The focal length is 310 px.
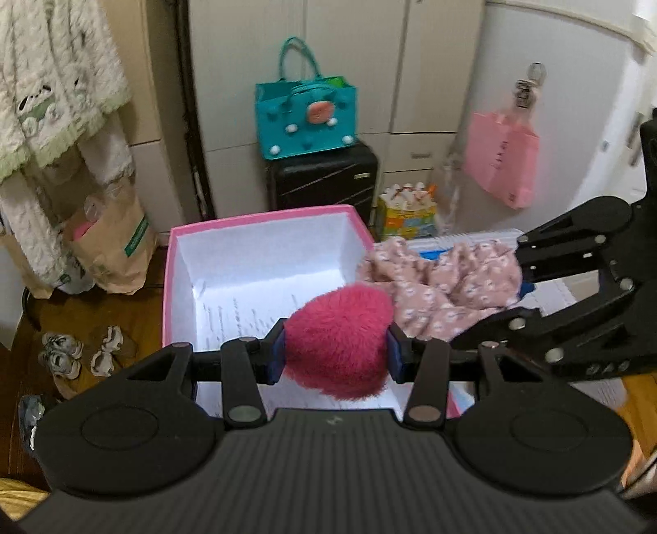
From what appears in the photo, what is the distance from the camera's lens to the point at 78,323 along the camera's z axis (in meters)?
0.977

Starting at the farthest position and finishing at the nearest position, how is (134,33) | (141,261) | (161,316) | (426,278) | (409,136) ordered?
(409,136)
(161,316)
(141,261)
(134,33)
(426,278)

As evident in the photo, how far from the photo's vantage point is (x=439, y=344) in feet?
0.339

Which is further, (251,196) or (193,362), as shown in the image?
(251,196)

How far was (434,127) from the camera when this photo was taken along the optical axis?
1.189 meters

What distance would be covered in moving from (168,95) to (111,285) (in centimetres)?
73.7

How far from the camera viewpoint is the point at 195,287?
1.197ft

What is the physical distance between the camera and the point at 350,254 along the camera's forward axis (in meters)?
0.367

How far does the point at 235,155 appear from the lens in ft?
3.326

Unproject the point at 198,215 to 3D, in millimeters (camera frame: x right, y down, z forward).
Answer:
(-647, -184, 1377)

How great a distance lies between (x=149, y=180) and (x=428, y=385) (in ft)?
4.259

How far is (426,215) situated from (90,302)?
1.606 meters

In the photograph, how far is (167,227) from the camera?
1246 mm

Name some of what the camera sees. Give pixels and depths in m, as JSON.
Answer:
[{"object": "open pink box", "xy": [177, 263], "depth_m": 0.299}, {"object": "pink fluffy pompom", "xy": [339, 341], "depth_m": 0.131}]

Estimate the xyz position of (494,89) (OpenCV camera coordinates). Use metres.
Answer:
(0.642, -0.646, 0.962)

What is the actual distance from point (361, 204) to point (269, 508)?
3.477 ft

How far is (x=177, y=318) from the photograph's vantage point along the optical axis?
26.3 centimetres

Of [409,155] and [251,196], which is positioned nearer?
[251,196]
